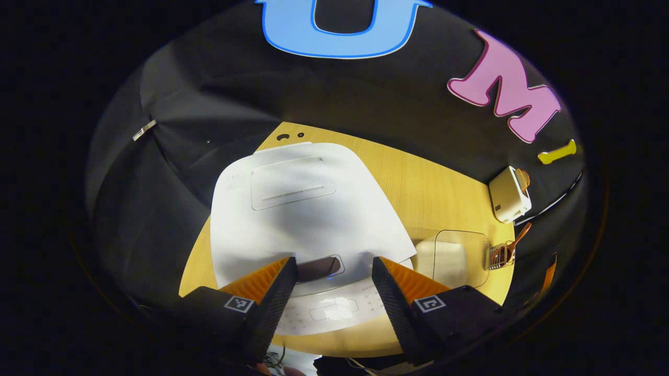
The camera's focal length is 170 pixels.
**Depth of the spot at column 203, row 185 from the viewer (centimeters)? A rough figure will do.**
Estimated at 57 cm.

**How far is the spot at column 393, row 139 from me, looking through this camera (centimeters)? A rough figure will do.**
About 50 cm from the camera.

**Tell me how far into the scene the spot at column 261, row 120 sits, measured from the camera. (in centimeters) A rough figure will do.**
Close to 53 cm.

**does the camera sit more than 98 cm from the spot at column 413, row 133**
no

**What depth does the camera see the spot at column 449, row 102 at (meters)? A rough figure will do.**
Roughly 0.28 m from the viewpoint.

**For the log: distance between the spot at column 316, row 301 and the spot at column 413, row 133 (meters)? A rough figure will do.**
It comes to 0.52 m.

